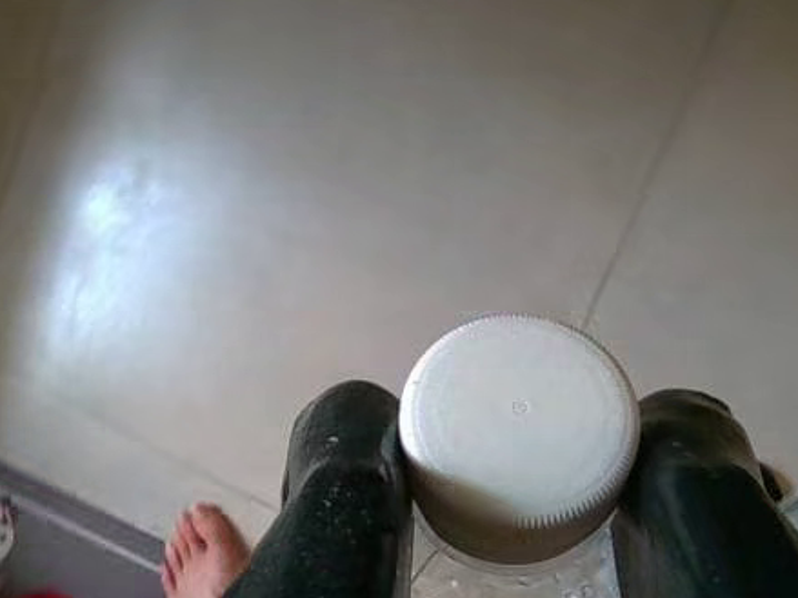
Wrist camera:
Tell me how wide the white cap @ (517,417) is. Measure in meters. 0.026m.
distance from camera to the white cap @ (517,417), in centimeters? 8.3cm.
